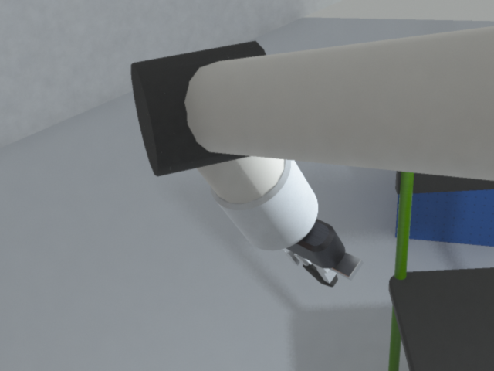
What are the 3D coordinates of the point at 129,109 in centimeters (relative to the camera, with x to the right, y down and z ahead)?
(-60.3, -38.9, 358.0)

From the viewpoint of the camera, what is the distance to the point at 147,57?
376.2 cm

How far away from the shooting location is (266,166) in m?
0.464

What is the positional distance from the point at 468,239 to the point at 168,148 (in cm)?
223.1

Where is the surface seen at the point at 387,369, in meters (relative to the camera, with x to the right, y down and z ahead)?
(0.407, 0.533, 2.031)

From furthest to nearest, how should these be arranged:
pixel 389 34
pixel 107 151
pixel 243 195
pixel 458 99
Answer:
pixel 389 34 > pixel 107 151 > pixel 243 195 > pixel 458 99

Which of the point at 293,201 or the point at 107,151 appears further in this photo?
the point at 107,151

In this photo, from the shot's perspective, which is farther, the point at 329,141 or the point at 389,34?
the point at 389,34

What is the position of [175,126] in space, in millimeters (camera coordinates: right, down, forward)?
(-41, -34, 405)

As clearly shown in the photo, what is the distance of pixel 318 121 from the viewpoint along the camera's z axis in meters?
0.299

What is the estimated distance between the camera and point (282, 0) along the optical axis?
4367mm

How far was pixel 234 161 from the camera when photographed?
0.446m

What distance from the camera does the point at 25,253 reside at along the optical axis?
2.612 metres

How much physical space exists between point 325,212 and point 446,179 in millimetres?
1196

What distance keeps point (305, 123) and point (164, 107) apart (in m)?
0.121

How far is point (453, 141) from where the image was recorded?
239 mm

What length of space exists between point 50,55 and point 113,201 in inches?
36.16

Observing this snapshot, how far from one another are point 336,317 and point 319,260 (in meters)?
1.748

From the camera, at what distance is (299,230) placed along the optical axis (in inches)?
20.18

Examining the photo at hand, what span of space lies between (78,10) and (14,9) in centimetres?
33.2

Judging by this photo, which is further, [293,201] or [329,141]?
[293,201]

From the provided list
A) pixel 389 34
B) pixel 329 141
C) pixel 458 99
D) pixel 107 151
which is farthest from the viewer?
pixel 389 34

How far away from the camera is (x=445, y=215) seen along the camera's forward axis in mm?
2439
